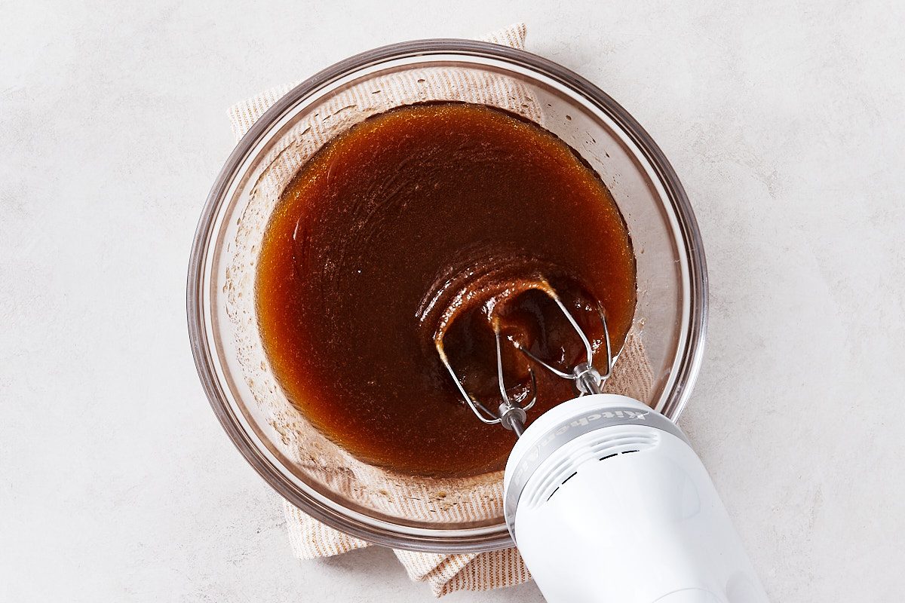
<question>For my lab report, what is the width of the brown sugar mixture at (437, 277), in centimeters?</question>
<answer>About 18.6 centimeters.</answer>
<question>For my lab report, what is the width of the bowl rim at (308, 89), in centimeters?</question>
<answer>About 25.3 centimeters.</answer>
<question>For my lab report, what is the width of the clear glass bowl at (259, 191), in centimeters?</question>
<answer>About 25.7 centimeters.</answer>
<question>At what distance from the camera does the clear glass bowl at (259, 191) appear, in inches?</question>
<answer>Approximately 22.6 inches.</answer>
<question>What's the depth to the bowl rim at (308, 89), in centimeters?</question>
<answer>55.5 centimeters from the camera.</answer>
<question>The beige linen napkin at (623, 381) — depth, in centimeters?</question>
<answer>Maybe 57.3 centimeters.</answer>
